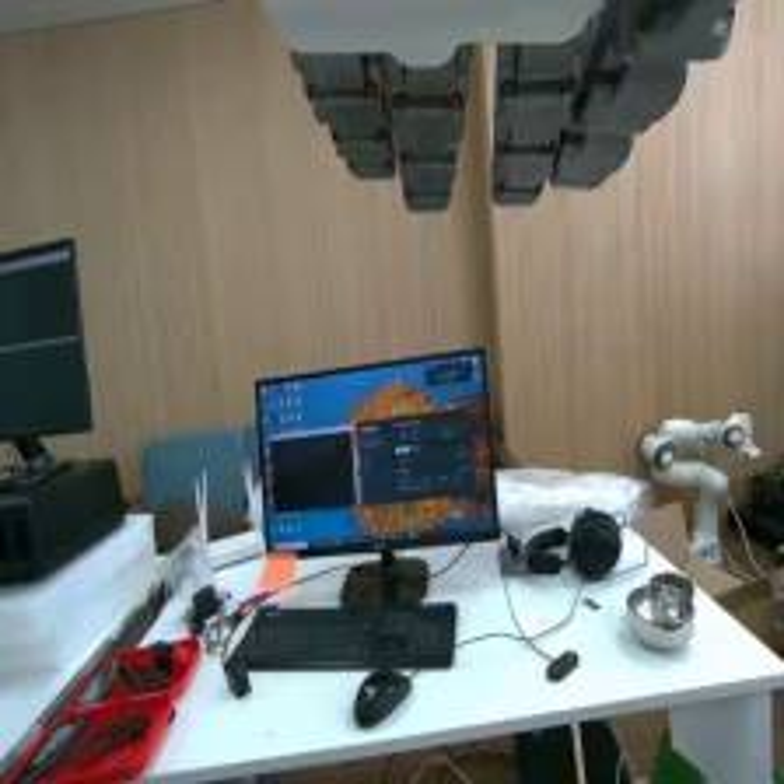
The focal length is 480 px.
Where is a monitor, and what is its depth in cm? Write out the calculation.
Pixel: (386, 460)
Endpoints: (262, 488), (493, 468)
Apparent span = sqrt((493 - 262)^2 + (488 - 468)^2) = 232 px
Physical span: about 53.7 cm
Distance from the camera = focal length * physical span / apparent span = 480 * 53.7 / 232 = 111.1 cm
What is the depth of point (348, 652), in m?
0.905
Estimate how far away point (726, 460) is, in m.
2.739
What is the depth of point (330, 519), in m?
1.112
